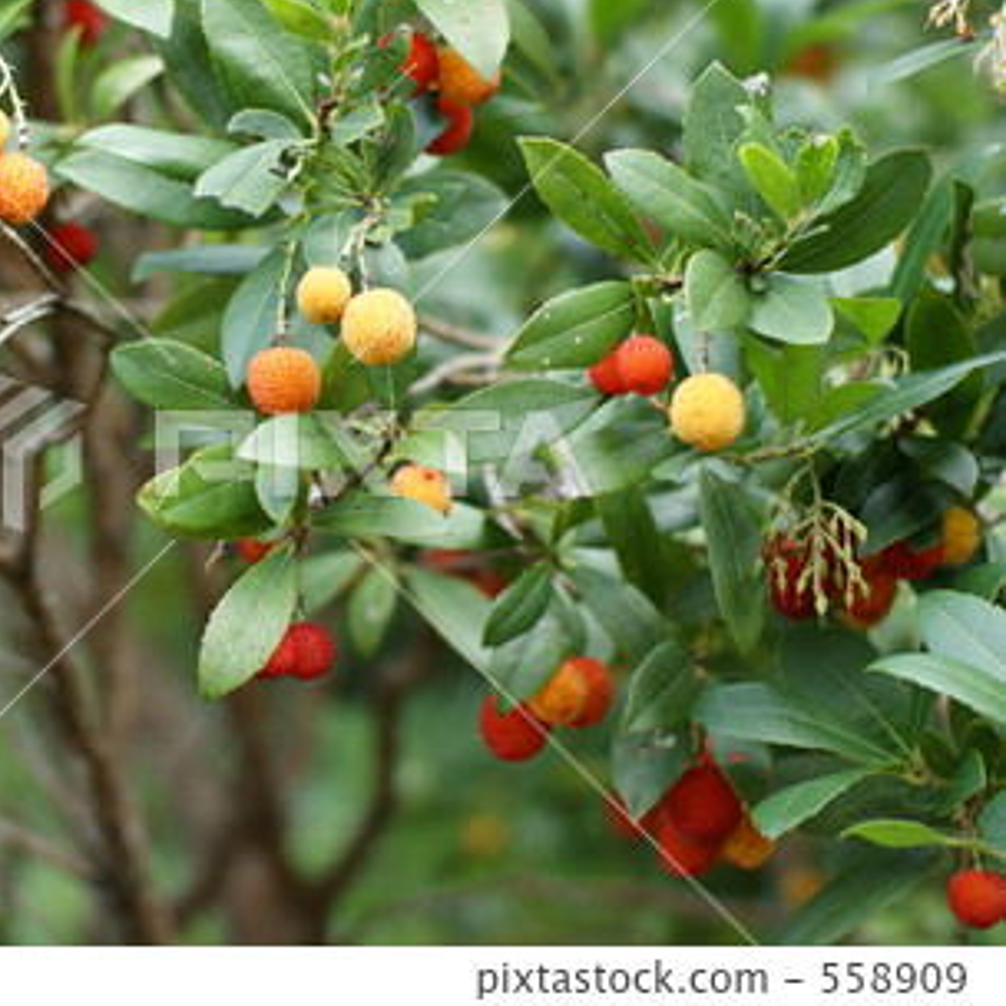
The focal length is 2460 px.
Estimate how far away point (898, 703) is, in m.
0.591
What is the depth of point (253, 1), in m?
0.566
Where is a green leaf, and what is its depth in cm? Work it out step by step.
Location: (785, 723)
Endpoints: (703, 696), (891, 756)
Size in pixels = √((891 − 703)² + (756 − 696)²) = 197 px
True size ≈ 4.7 cm
Depth = focal length × true size ÷ size in pixels = 2460 × 4.7 ÷ 197 = 58.7 cm
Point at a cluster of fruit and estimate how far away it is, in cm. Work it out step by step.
Location: (871, 577)
Endpoints: (769, 594), (977, 544)
Size in pixels = √((977 − 769)² + (594 − 544)²) = 214 px
True size ≈ 5.1 cm
Depth = focal length × true size ÷ size in pixels = 2460 × 5.1 ÷ 214 = 58.6 cm
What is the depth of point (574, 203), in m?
0.560
